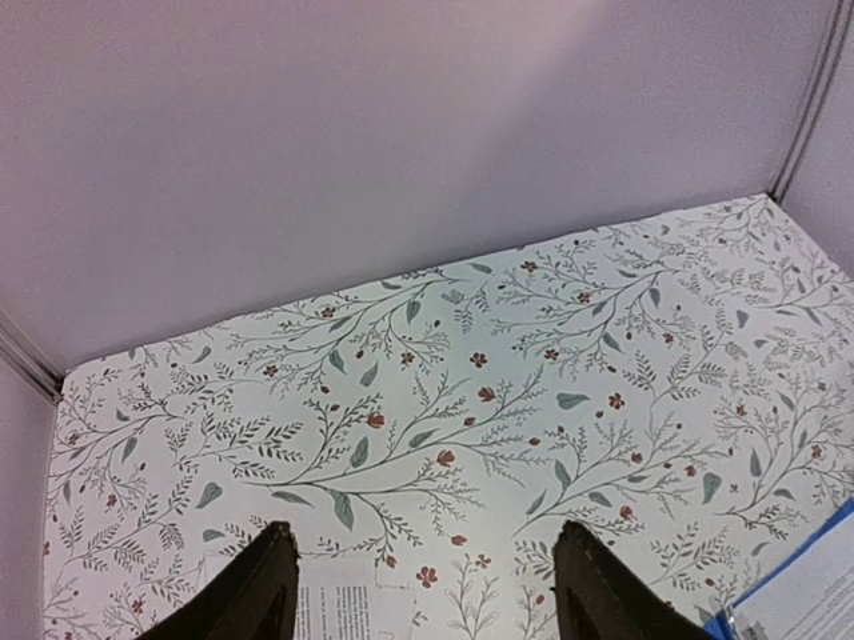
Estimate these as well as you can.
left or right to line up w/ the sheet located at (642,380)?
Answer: Should be right.
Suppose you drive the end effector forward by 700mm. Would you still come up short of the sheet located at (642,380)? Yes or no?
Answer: No.
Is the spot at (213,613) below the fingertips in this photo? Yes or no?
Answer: Yes.
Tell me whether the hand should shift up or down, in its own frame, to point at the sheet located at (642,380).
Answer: Move the gripper down.
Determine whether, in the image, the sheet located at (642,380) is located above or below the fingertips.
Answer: In the image, the sheet located at (642,380) is above the fingertips.
